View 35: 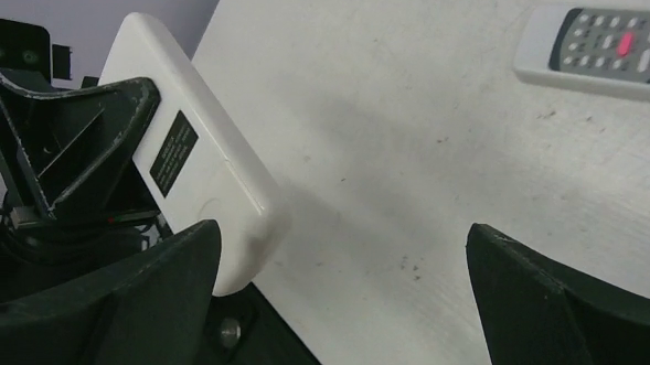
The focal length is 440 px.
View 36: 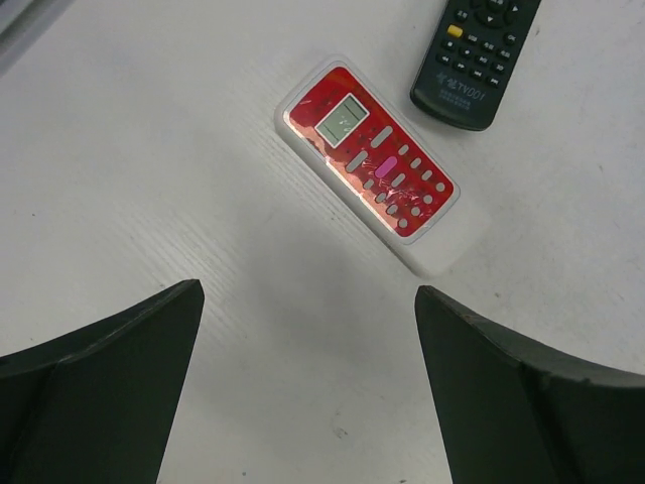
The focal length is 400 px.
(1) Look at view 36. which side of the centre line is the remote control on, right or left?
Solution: Right.
